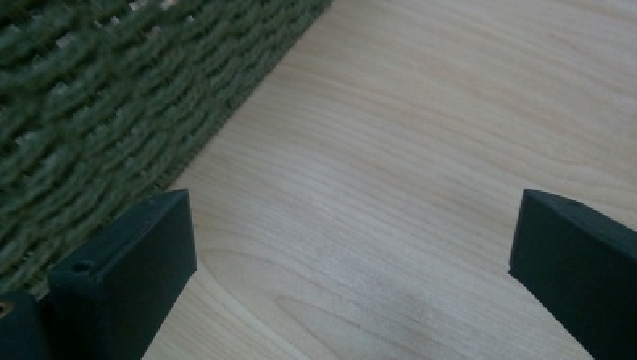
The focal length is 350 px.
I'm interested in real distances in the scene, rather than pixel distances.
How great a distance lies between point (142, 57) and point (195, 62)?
0.027 metres

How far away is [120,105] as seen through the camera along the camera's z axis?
12.7cm

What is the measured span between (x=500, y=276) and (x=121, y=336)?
0.146 meters

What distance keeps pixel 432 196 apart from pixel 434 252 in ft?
0.093

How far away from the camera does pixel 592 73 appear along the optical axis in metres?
0.208

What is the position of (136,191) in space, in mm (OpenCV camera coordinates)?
(-78, 5, 151)

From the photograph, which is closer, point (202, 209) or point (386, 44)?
point (202, 209)

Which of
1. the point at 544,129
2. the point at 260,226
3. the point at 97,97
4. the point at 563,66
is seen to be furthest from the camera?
the point at 563,66

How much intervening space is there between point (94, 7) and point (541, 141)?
205 millimetres

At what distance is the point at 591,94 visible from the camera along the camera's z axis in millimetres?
200

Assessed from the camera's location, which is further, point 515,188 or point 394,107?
point 394,107

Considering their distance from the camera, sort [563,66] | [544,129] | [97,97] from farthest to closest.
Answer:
1. [563,66]
2. [544,129]
3. [97,97]

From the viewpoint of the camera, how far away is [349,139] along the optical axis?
18.6 cm

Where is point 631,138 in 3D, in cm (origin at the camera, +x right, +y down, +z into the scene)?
(16.9, -2.3, 18.6)

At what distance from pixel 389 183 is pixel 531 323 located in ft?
0.275

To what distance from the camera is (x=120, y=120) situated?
0.129 meters

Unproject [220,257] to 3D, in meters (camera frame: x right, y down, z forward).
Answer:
(-0.044, 0.034, 0.156)

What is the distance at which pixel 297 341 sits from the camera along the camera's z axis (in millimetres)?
140

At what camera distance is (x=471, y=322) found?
143mm

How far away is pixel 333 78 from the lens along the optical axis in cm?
20.6

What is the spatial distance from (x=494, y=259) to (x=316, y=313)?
0.270ft

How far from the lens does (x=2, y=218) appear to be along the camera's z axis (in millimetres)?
107
